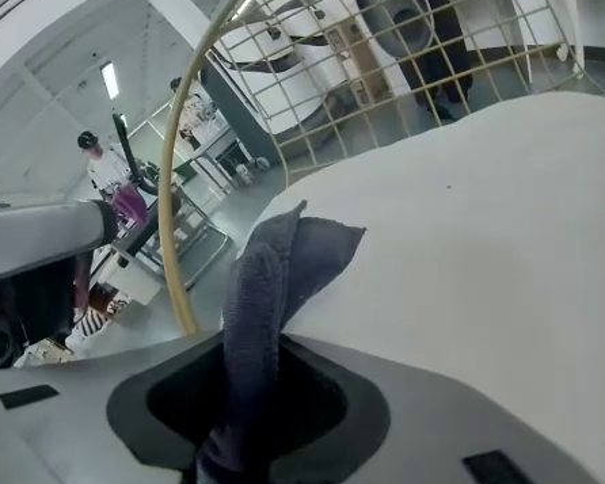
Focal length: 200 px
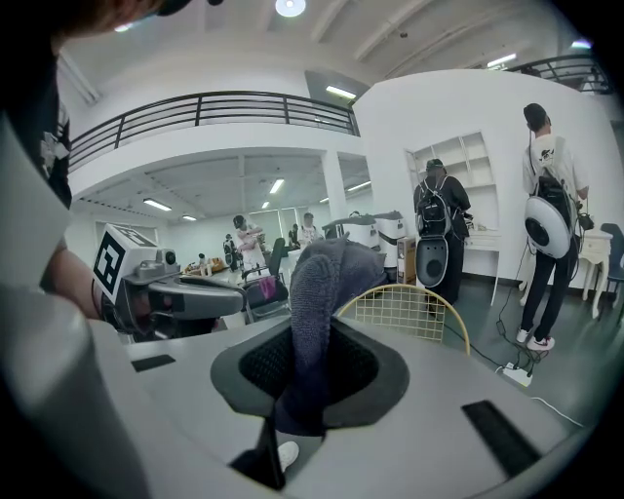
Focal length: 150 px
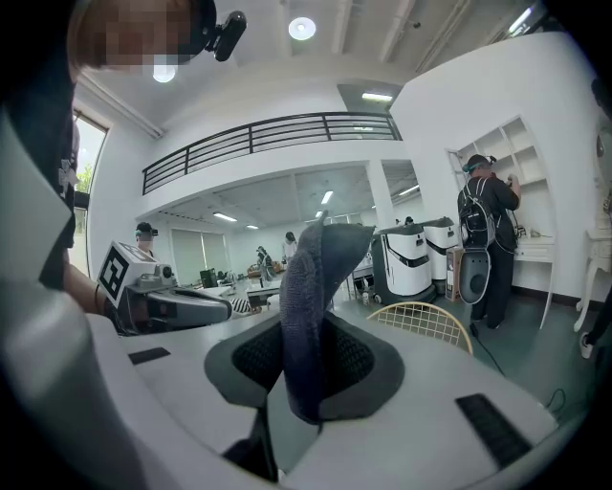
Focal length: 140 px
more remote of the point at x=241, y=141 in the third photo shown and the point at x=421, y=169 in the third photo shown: The point at x=241, y=141 in the third photo shown
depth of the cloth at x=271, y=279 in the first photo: 9 centimeters
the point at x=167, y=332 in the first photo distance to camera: 93 centimeters
